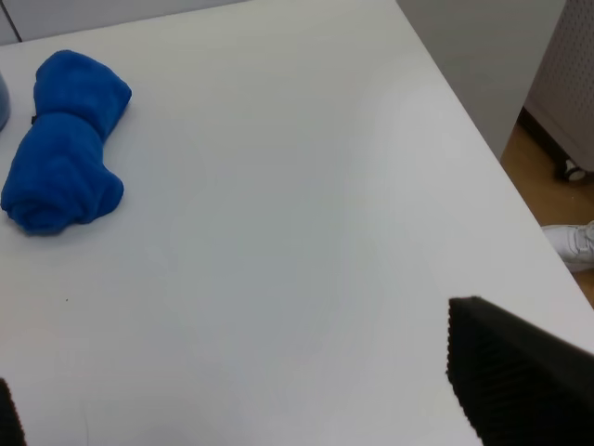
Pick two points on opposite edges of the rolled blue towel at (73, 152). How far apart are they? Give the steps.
True size ≈ 13.7 cm
Opposite edges: (50, 234), (100, 62)
Size in pixels = sqrt((100 - 50)^2 + (234 - 62)^2) = 179 px
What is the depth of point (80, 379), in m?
0.32
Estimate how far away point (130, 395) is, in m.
0.31
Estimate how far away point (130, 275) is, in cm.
36.2
